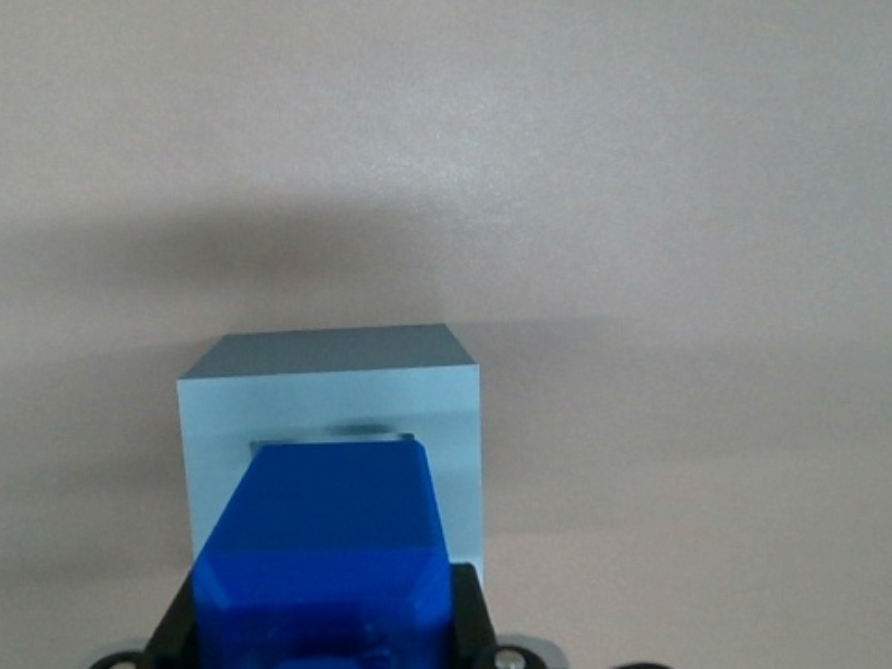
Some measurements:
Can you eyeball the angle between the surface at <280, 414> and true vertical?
86°
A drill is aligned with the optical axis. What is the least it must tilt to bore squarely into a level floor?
12°
